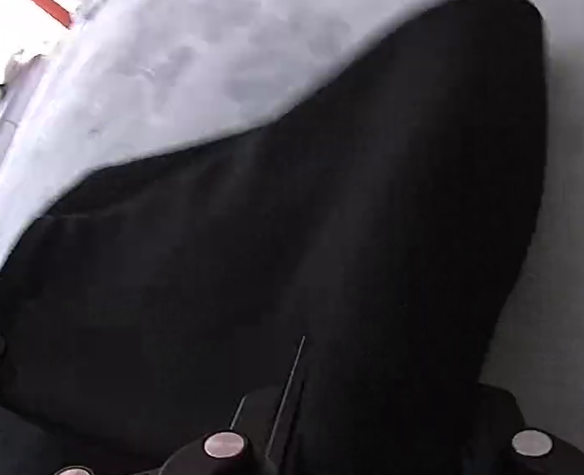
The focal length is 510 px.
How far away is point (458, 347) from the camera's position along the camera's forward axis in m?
0.115

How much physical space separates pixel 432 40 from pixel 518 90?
0.131ft

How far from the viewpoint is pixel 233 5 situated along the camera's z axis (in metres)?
0.381

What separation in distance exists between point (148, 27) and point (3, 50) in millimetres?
1641

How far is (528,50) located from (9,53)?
2.025 metres

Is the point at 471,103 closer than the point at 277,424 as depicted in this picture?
No

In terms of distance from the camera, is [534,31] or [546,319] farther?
[534,31]

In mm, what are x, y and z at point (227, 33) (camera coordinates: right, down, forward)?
(-51, -149, 357)

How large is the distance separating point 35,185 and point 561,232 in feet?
1.812

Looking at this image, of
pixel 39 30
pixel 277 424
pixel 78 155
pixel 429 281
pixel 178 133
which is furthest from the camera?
pixel 39 30

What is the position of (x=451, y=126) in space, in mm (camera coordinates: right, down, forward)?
(45, -32, 138)

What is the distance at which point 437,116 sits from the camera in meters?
0.141

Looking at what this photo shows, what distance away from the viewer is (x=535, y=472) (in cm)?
6.8

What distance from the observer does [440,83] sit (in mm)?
148

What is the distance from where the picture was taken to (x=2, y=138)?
60.54 inches

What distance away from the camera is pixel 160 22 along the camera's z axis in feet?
1.625

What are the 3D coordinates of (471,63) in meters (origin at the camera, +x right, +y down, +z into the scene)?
(0.055, -0.055, 0.148)

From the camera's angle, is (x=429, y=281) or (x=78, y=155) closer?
(x=429, y=281)

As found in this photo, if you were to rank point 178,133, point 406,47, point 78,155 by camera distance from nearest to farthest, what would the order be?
point 406,47 < point 178,133 < point 78,155

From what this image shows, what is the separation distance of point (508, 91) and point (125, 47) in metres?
0.507

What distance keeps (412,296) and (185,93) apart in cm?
27.9

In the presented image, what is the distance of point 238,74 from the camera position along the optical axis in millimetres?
311

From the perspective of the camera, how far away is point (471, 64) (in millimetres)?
147
